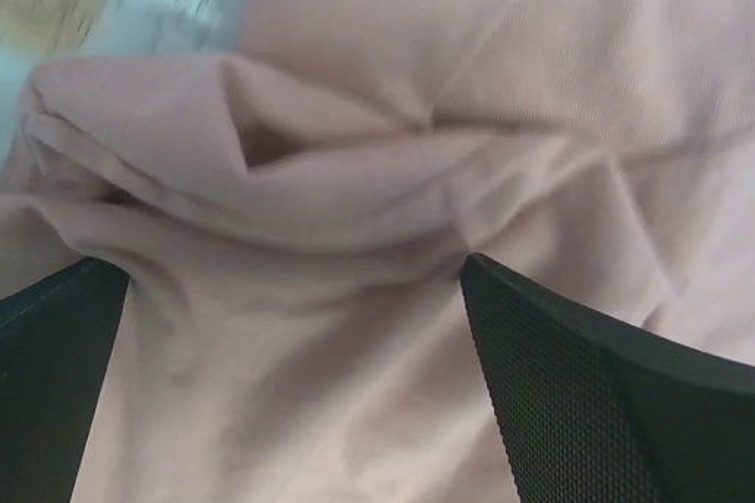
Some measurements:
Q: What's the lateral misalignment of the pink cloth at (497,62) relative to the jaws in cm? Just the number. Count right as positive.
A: 5.0
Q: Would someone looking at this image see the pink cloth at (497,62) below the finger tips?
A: No
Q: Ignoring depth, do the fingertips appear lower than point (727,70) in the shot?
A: Yes
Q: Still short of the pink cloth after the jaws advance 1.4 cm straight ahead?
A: Yes
